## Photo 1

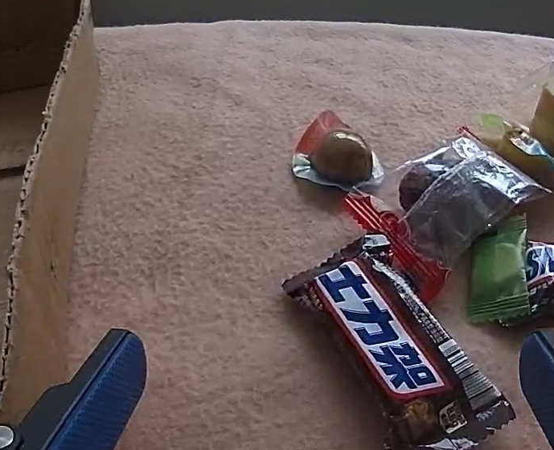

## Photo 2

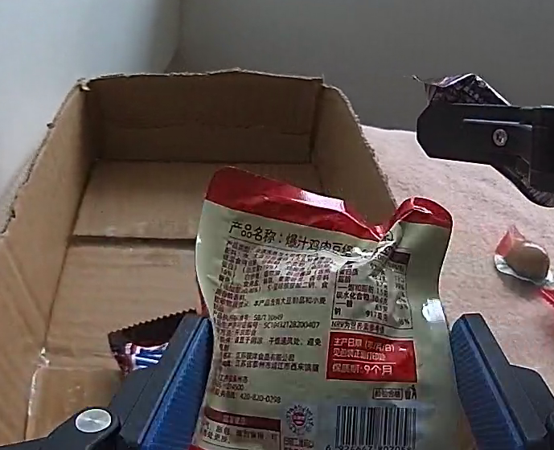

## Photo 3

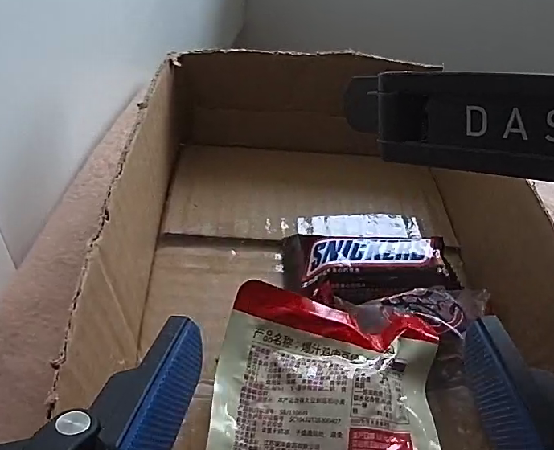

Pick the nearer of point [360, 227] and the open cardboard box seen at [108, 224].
The open cardboard box seen at [108, 224]
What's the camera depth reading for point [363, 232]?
248 mm
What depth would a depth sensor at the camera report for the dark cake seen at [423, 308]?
175 mm
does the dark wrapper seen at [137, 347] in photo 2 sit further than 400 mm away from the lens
No
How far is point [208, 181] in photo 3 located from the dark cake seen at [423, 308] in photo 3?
140 mm
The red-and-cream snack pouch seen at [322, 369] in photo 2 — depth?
108 mm
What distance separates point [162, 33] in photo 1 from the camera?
304 mm
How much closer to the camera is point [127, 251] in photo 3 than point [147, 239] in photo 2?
82 mm
